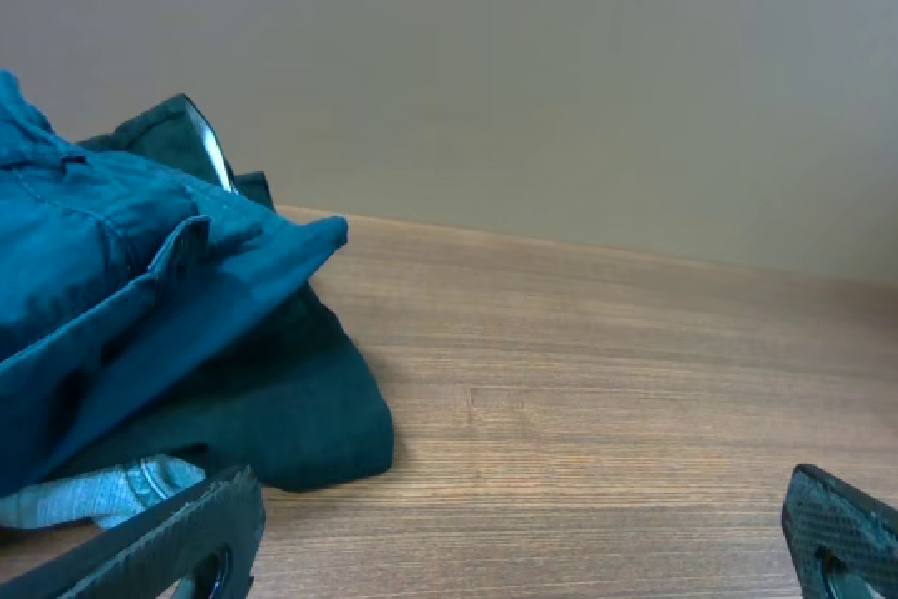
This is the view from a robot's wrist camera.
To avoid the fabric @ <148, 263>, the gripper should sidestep right.
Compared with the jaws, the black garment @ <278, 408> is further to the left in the image.
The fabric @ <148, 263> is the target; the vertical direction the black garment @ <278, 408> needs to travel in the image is up.
